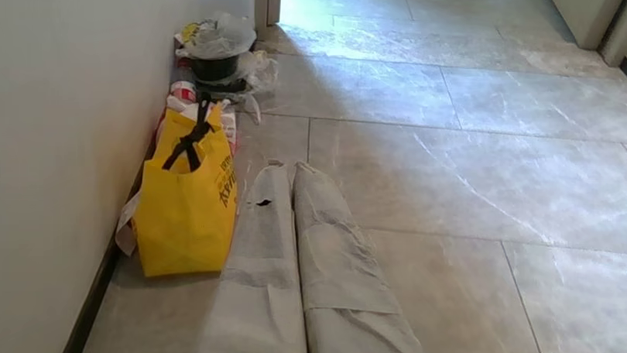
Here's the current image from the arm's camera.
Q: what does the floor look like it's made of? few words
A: Large stone-look tiles
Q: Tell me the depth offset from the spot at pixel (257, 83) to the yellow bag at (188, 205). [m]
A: -0.595 meters
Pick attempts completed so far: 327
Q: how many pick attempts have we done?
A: We've done 327 pick attempts so far.
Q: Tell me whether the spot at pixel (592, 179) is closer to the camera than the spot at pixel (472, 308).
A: no
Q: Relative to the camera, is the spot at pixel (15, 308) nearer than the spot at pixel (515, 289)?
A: yes
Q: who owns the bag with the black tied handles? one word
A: Unknown
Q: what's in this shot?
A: A yellow bag and other clutter sit along a wall on a grey floor, next to two long pale wrapped items, with a doorway ahead.
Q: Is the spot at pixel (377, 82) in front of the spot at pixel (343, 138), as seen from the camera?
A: no
